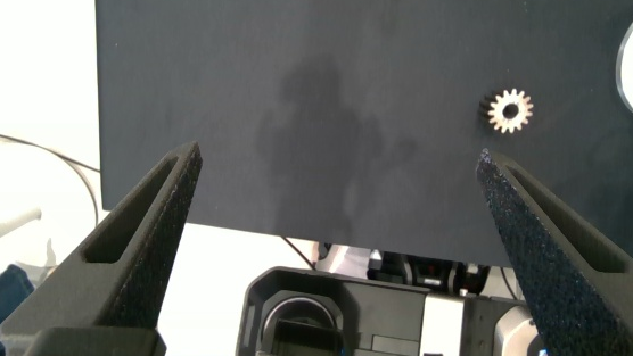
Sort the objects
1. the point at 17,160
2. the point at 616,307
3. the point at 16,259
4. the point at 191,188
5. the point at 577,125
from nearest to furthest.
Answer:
the point at 616,307 < the point at 191,188 < the point at 577,125 < the point at 17,160 < the point at 16,259

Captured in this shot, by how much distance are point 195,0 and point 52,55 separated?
1004mm

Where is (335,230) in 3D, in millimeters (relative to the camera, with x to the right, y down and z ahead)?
(21, 59, 421)

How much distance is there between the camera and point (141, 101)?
0.380m

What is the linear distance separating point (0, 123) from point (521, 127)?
4.721 feet

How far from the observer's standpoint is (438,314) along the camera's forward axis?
0.486 m

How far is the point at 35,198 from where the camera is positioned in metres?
1.213

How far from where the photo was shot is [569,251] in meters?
0.083

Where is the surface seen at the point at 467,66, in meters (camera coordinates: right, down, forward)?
(0.149, -0.110, 0.364)

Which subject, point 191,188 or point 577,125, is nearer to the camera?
point 191,188

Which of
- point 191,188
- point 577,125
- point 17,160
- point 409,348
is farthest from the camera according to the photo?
point 17,160

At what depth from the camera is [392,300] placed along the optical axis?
19.11 inches

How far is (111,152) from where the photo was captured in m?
0.398

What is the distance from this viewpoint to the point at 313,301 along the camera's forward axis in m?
0.461

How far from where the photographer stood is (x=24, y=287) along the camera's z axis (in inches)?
45.61

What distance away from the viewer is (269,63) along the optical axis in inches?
14.43

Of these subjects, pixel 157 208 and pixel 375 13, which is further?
pixel 375 13

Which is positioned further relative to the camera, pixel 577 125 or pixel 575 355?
pixel 577 125

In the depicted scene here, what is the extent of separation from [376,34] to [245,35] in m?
0.128

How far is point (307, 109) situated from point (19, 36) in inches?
45.55

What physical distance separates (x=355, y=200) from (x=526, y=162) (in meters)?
0.184

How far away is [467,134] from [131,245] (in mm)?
367

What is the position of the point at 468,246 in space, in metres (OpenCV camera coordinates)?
(0.171, 0.077, 0.422)
